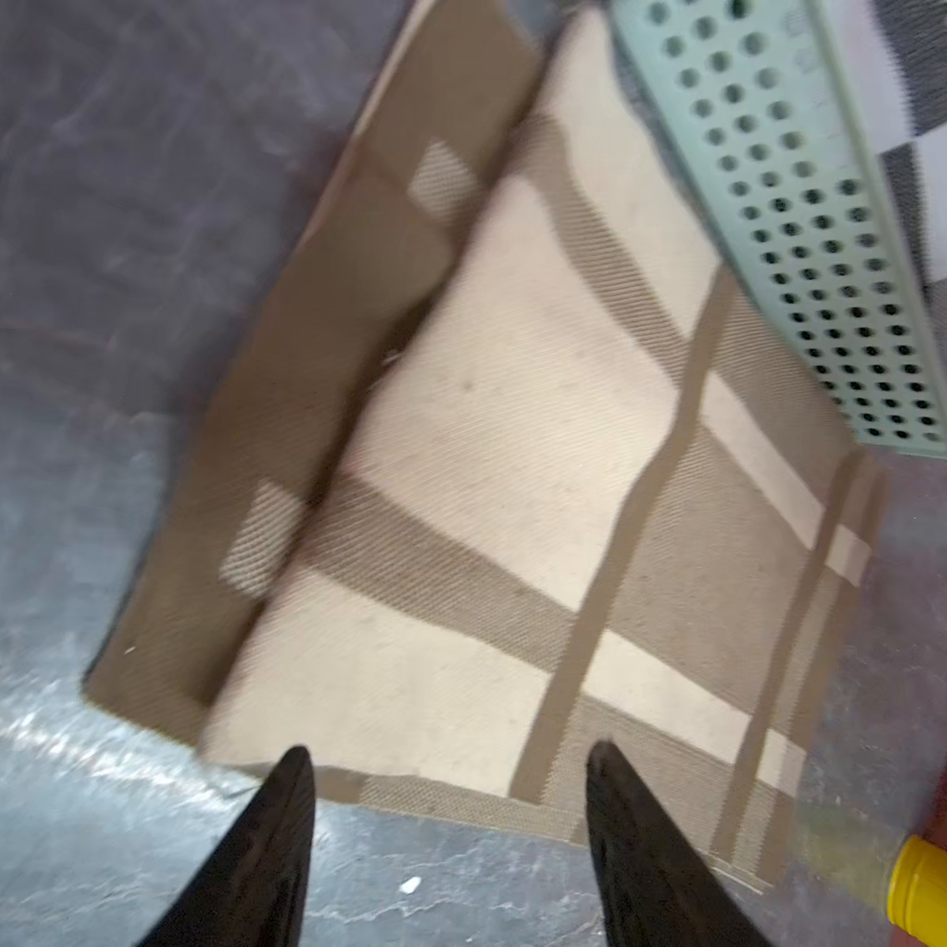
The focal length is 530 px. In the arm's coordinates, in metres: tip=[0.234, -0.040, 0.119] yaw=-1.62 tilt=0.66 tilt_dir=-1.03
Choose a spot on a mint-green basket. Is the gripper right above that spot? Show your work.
Mint-green basket: pixel (738, 64)
Going straight down, the gripper lands at: (298, 607)
Gap right in the picture ≈ 0.193 m
Gap up in the picture ≈ 0.196 m
Picture right, in the arm's axes = (cos(yaw), sin(yaw)) = (cos(-1.62), sin(-1.62)) = (-0.049, -0.999)
Picture up, in the arm's axes = (-sin(yaw), cos(yaw)) = (0.999, -0.049)
Move = gap right × picture right + gap up × picture up = 0.193 × (-0.049, -0.999) + 0.196 × (0.999, -0.049) = (0.186, -0.202) m
Goal = tip + move = (0.234, -0.040) + (0.186, -0.202) = (0.420, -0.242) m
Distance to move = √(0.186² + (-0.202)²) = 0.275 m
Lined up (within 0.02 m)? 0.275 ≥ 0.02, so no
